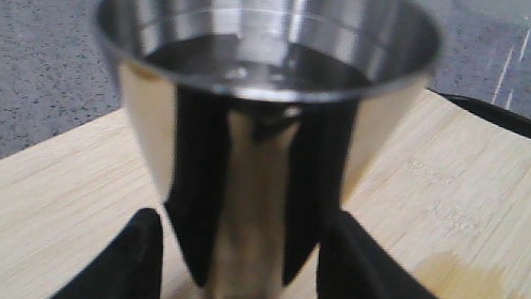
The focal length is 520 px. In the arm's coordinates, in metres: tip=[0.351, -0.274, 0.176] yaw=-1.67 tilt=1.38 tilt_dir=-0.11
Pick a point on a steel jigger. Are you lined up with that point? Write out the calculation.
Steel jigger: pixel (267, 74)
Going straight down, the gripper lands at: (243, 245)
Gap right in the image ≈ 0.000 m
Gap up in the image ≈ -0.007 m (measured parallel to the ground, though from here the point appears above the landing spot)
Image right, in the arm's axes = (cos(yaw), sin(yaw)) = (cos(-1.67), sin(-1.67)) = (-0.099, -0.995)
Image up, in the arm's axes = (-sin(yaw), cos(yaw)) = (0.995, -0.099)
Move = gap right × image right + gap up × image up = 0.000 × (-0.099, -0.995) + (-0.007) × (0.995, -0.099) = (-0.007, 0.001) m
Goal = tip + move = (0.351, -0.274) + (-0.007, 0.001) = (0.344, -0.273) m
Distance to move = √((-0.007)² + 0.001²) = 0.007 m
Lined up (within 0.02 m)? 0.007 < 0.02, so yes
